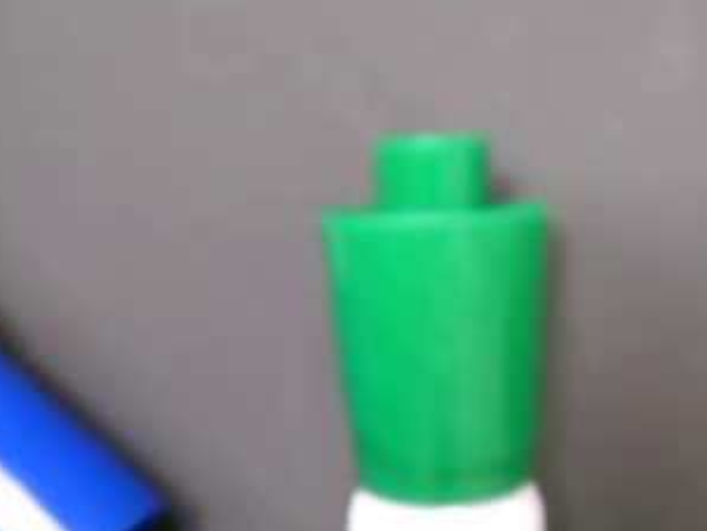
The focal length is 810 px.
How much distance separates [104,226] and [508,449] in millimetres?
53

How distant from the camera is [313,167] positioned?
0.09 meters

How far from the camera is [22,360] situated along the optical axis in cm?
10.2

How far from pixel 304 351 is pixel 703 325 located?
1.62 inches

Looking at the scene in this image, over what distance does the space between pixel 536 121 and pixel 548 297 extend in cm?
1.7

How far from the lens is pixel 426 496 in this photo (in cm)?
6.6

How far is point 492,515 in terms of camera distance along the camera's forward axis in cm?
6.6

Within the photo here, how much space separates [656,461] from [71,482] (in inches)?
2.32

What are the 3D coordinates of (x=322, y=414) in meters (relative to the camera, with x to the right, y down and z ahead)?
(-0.003, 0.016, 0.088)

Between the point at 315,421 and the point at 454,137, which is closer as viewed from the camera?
the point at 454,137

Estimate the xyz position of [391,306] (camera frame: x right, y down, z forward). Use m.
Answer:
(0.003, 0.003, 0.065)

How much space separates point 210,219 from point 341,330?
1.05 inches

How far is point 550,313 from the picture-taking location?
0.08 m

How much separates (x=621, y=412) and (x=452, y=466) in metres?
0.02

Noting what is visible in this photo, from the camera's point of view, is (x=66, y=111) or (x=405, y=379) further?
(x=66, y=111)

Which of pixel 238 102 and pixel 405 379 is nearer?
pixel 405 379

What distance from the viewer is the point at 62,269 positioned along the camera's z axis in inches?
3.86

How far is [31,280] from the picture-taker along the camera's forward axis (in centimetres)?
10.0

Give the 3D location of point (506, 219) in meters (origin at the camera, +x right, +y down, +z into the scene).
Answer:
(0.012, -0.004, 0.063)

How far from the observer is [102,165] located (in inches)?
3.71

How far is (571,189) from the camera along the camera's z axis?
2.98 inches
